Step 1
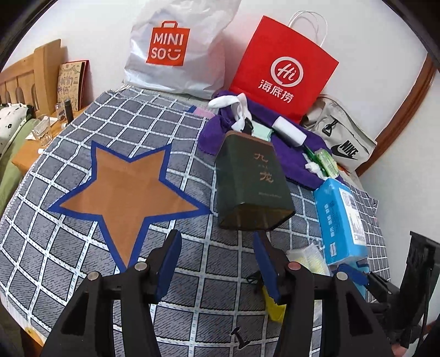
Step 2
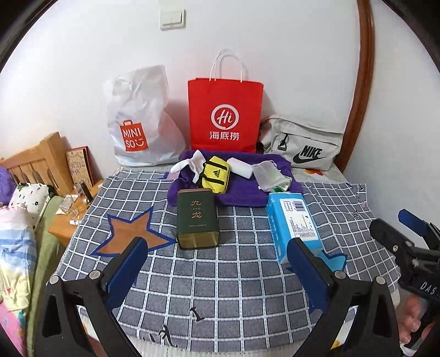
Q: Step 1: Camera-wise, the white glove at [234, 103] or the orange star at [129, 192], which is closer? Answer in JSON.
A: {"estimate": "orange star"}
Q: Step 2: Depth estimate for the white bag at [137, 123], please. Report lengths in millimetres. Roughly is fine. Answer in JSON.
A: {"estimate_mm": 408}
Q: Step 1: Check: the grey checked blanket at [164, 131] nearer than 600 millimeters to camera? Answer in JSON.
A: {"estimate": true}
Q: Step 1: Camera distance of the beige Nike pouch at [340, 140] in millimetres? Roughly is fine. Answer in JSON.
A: {"estimate_mm": 413}
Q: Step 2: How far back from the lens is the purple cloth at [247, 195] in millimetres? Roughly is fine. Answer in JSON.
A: {"estimate_mm": 409}
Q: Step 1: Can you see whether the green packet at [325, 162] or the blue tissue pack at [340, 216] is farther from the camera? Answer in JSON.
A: {"estimate": "green packet"}
